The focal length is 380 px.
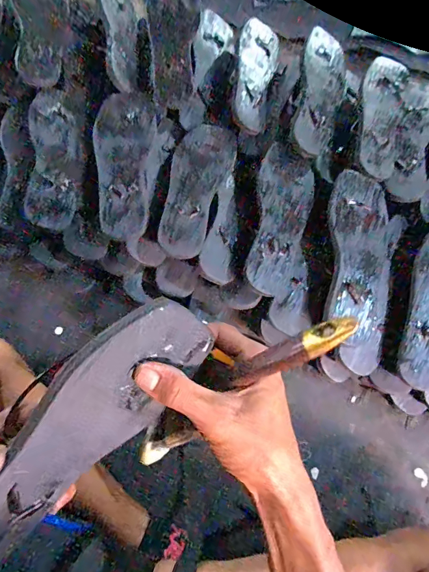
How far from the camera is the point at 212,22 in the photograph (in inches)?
26.17

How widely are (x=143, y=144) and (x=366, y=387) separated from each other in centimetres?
49.0

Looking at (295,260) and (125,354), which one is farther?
(295,260)

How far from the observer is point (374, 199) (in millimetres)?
564

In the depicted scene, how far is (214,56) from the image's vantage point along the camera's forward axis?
64.7 centimetres

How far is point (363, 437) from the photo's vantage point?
0.533 m

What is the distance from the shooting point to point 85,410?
0.818 feet

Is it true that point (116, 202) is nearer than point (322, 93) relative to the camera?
Yes

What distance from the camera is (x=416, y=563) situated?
1.191 ft

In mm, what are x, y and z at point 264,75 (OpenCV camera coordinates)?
(83, -349, 632)

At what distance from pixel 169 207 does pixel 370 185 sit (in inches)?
11.83

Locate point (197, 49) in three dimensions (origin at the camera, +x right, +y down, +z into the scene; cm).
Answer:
(-2.8, -39.6, 63.6)

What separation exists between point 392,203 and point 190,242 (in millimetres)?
309

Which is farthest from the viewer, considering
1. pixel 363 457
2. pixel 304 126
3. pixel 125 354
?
pixel 304 126

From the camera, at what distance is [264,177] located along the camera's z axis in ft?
1.881

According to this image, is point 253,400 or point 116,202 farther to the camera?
point 116,202

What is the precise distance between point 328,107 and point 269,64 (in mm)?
139

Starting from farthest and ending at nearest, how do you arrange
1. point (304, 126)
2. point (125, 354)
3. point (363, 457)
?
point (304, 126), point (363, 457), point (125, 354)

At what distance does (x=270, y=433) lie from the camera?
0.262 metres

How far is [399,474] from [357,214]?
36.1 cm

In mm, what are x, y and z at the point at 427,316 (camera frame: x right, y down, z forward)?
(287, 42, 513)

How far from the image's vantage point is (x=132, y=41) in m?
0.622

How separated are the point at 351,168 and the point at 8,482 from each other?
55.7 centimetres
